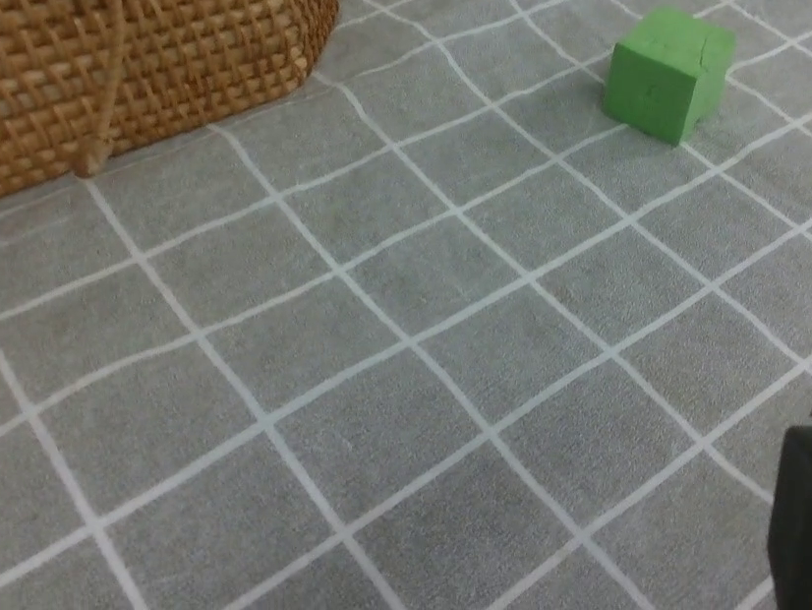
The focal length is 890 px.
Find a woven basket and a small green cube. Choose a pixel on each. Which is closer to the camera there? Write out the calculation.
Woven basket: at (7, 39), depth: about 26.3 cm
Small green cube: at (667, 73), depth: about 33.9 cm
Depths: 26.3 < 33.9
Closer to the camera: woven basket
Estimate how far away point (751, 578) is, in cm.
23.2
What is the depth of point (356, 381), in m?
0.26
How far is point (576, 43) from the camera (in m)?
0.41
